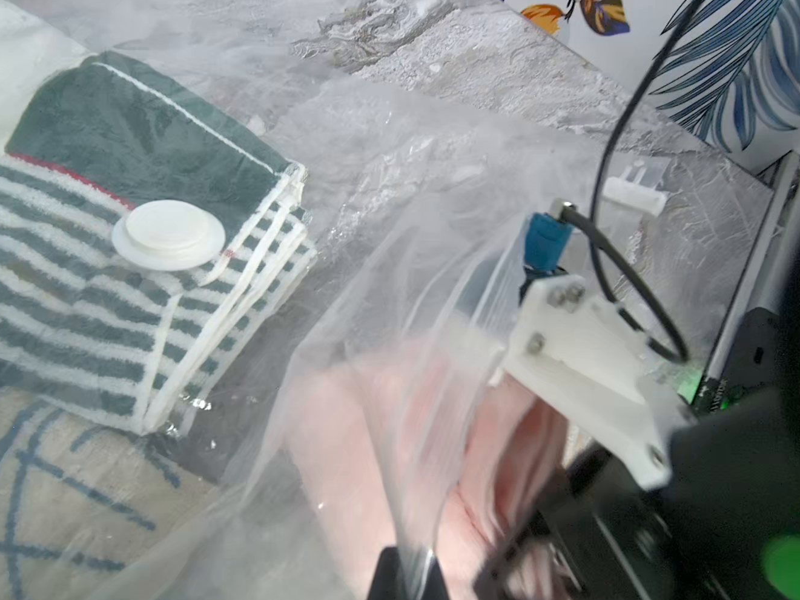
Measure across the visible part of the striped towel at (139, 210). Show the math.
Real size ≈ 20.2 cm
Edge pixels: (11, 367), (221, 111)
Apparent size = √((221 - 11)² + (367 - 111)²) = 331 px
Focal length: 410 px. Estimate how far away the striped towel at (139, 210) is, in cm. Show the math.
Distance = focal length · real size / apparent size = 410 · 20.2 / 331 = 25.0 cm
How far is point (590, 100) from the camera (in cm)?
40.4
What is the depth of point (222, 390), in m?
0.25
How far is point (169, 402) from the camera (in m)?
0.24
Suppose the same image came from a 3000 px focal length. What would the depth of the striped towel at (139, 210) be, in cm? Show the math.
Distance = focal length · real size / apparent size = 3000 · 20.2 / 331 = 183.1 cm
